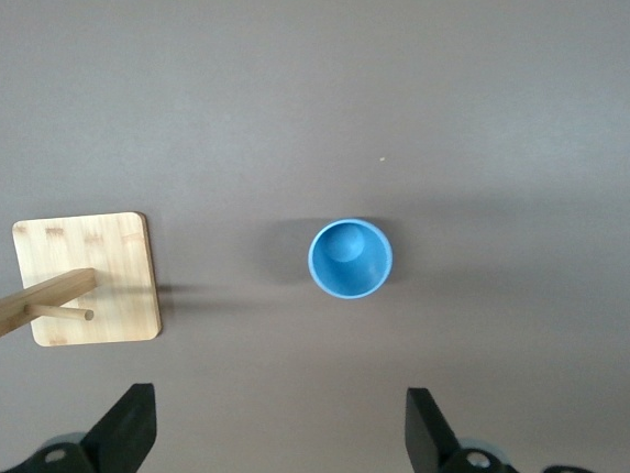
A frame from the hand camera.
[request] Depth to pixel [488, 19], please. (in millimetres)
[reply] About 482 millimetres
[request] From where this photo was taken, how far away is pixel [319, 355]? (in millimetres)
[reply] About 537 millimetres
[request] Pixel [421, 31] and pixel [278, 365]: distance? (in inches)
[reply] About 17.0 inches
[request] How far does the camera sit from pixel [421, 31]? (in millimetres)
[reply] About 483 millimetres
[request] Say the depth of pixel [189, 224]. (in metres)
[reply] About 0.513 metres
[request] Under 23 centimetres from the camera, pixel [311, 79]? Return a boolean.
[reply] False
